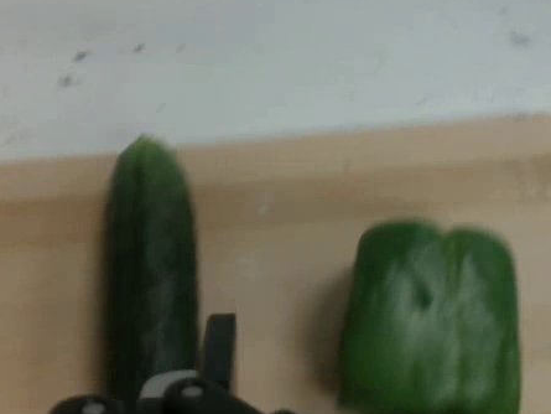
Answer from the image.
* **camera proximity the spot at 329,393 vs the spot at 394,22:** The spot at 329,393
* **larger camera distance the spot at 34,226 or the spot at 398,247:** The spot at 34,226
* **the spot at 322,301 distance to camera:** 0.329 meters
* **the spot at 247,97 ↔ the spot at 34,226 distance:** 0.118 meters
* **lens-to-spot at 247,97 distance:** 0.369 meters
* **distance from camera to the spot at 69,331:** 0.326 meters
